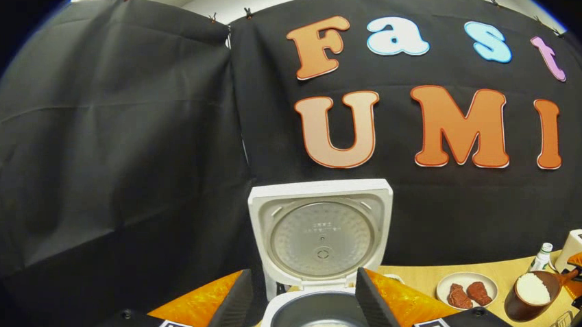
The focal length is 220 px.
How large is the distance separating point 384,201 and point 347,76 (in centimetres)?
62.6

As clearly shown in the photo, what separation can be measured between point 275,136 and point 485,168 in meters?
0.853

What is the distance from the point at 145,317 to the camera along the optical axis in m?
0.057

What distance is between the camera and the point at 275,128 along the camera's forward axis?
97.9 centimetres

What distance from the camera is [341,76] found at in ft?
2.522

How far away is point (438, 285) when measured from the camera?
1.383ft

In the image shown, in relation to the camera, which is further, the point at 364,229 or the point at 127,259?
the point at 127,259

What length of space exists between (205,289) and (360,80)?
32.19 inches

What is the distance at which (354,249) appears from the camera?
14.49 inches

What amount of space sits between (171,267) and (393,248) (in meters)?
0.781

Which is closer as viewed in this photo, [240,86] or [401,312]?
[401,312]

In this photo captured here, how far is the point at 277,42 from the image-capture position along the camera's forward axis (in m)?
0.926

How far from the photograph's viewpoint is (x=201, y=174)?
791mm

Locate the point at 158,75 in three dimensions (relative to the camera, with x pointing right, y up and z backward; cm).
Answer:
(-48.9, 38.2, -64.6)

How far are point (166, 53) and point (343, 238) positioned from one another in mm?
956

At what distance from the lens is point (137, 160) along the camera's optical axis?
541mm

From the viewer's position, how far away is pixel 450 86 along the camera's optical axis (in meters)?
0.543

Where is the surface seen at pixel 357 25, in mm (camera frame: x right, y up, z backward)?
(259, 657, -701)

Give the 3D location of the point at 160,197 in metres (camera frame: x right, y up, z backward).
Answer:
(-0.422, -0.111, -0.606)

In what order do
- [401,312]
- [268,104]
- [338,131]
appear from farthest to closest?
[268,104] > [338,131] > [401,312]

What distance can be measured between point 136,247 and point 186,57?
860 millimetres

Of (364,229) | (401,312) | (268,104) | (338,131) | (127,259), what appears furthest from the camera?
(268,104)

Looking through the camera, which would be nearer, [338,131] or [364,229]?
[364,229]
